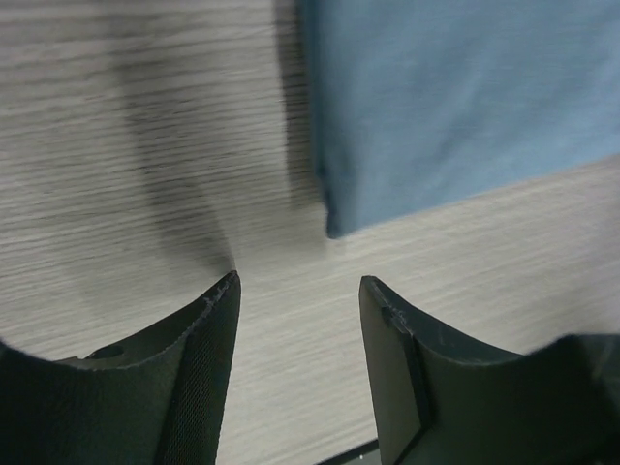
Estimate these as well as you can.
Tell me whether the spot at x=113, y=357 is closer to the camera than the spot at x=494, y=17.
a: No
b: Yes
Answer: b
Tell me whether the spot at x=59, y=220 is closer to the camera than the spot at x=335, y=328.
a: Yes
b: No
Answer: a
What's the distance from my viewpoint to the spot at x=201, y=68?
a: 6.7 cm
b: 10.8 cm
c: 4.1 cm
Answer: b
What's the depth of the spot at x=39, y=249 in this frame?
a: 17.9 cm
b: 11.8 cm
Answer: b
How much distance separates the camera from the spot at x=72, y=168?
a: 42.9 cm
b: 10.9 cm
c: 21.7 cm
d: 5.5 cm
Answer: b
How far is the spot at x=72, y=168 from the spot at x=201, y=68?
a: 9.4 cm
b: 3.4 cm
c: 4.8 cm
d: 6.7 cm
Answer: c
